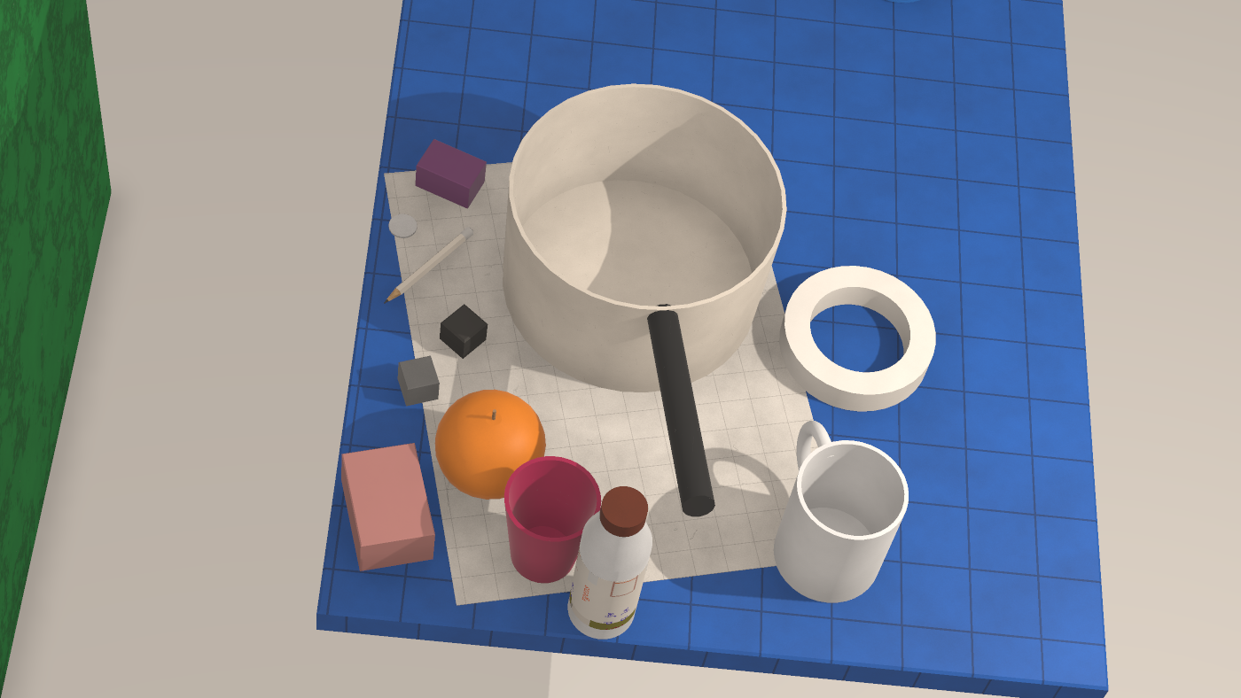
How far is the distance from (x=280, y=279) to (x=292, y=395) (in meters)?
0.154

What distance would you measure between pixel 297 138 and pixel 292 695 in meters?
0.710

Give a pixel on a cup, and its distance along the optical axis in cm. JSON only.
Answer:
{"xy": [549, 512], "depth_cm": 159.2}

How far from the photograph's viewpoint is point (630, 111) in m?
1.706

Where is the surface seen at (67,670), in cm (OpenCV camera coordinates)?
(-55.8, 32.5, 230.5)

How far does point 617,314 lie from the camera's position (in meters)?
1.589

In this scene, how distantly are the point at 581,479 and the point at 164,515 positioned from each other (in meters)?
0.976

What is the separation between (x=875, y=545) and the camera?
153.6 cm

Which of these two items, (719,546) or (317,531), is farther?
(317,531)

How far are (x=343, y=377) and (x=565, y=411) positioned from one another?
903 mm

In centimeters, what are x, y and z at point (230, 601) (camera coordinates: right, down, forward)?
(-40.4, 26.2, 236.5)

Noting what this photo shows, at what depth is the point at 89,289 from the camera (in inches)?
100.34

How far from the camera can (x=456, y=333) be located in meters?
1.659

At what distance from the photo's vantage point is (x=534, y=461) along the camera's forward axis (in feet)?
5.063

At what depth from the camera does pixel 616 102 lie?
169.4 centimetres

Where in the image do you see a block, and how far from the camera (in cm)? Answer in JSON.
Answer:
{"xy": [387, 507], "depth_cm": 156.2}

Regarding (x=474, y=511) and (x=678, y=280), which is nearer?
(x=474, y=511)

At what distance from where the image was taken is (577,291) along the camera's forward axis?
1.585 meters
